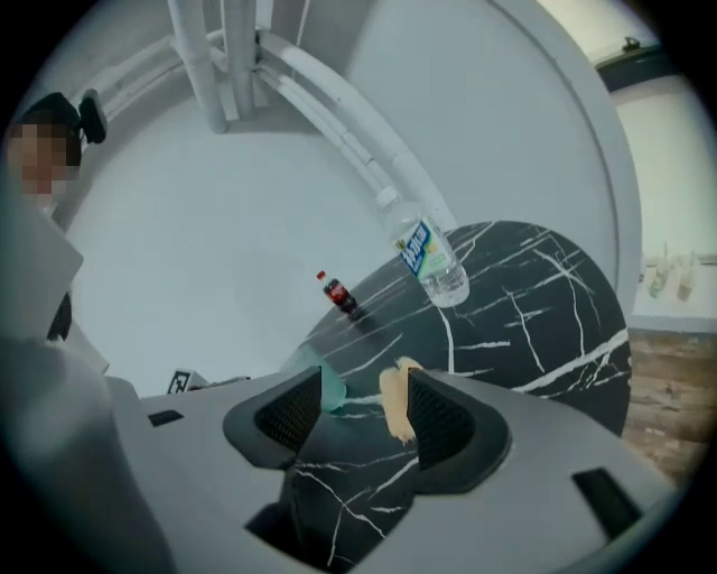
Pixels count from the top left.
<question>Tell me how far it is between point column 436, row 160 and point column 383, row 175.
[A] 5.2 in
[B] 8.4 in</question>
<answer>[B]</answer>
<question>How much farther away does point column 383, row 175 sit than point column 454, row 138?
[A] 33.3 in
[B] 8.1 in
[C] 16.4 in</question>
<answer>[B]</answer>
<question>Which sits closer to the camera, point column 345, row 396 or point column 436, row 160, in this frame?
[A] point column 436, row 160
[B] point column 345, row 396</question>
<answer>[B]</answer>
